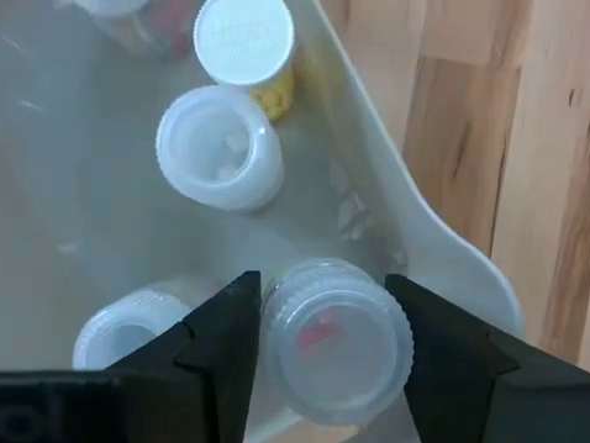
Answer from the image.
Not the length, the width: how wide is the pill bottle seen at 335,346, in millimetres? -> 31 mm
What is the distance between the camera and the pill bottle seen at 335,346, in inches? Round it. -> 3 in
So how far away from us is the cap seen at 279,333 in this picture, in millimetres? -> 85 mm
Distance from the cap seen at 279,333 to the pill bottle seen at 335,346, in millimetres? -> 12 mm
